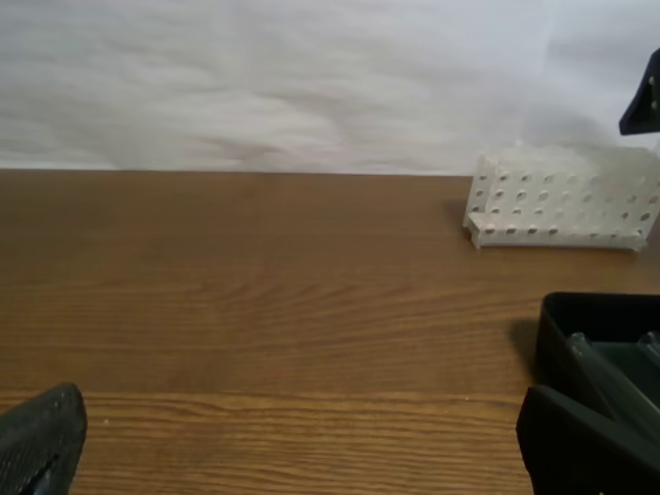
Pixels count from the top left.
Depth-wise, which is further back, the point at (x=469, y=330) or the point at (x=52, y=57)?
point at (x=52, y=57)
Which object, the point at (x=465, y=136) or the point at (x=437, y=303), has more distance to the camera?
point at (x=465, y=136)
Where along the depth axis is the rack, counting from the camera (inches)? Just the number.
18.1
Find the white wall and give the pixel.
(x=212, y=83)
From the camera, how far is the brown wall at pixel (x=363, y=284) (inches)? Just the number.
Not found
